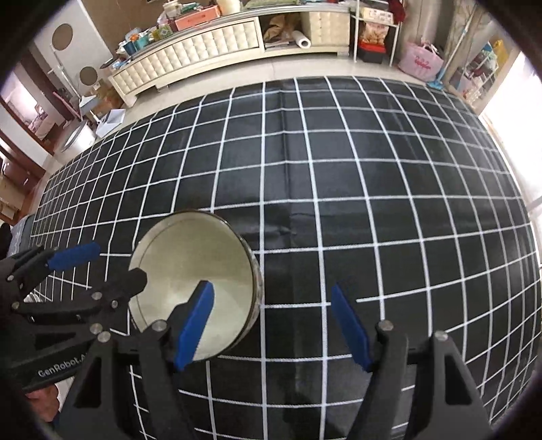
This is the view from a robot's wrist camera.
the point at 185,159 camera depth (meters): 0.24
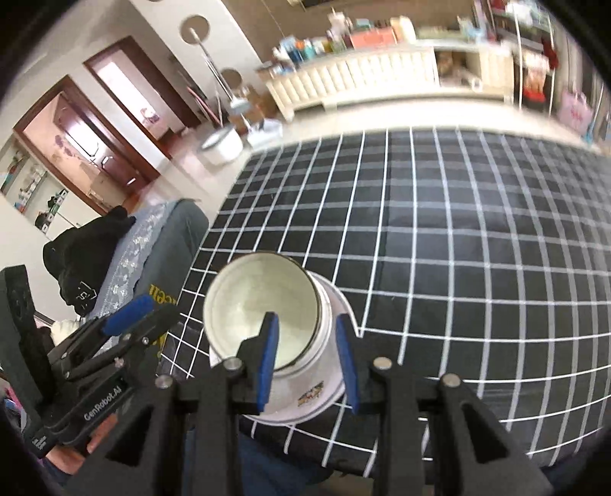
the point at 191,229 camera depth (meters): 0.69
